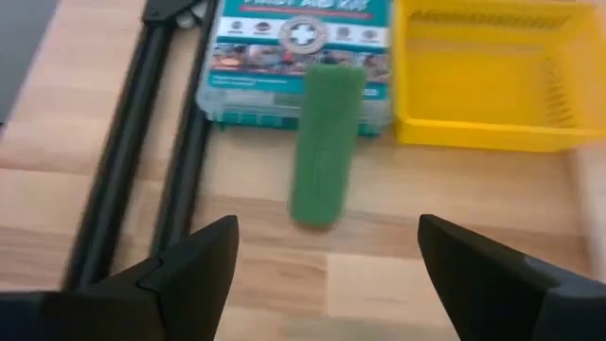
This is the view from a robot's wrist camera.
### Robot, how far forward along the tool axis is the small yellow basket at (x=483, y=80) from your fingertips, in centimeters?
18.3

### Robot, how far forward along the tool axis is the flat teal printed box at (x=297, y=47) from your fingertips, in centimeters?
15.4

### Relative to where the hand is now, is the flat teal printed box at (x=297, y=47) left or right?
left

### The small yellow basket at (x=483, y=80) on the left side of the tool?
no

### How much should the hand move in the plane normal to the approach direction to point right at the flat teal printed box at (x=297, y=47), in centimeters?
left: 1.6 / up: 6.6

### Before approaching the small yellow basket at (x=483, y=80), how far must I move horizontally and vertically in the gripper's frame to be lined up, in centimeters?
right: 14.6 / up: 4.0

